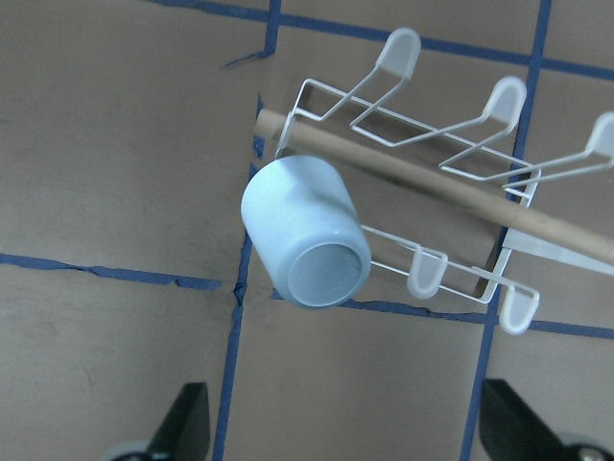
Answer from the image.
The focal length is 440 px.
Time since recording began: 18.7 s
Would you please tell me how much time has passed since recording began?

18.7 s

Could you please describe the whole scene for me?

A white wire rack with hooks lies on a tiled floor with blue lines between the tiles, and a wooden rod rests across it. A pale, rounded cylindrical object sits beside the rack. Dark gripper parts are partly visible along the bottom edge.

whether the surface at <579, 252> is farther from the viewer than the surface at <230, 37>

No.

How far is the surface at <122, 131> from where the picture was taken, in inches?

Approximately 15.2 inches.

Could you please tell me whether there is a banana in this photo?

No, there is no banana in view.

Give me the range from the camera to the wooden bar at <432, 188>. Give it in inches.

Approximately 9.1 inches.

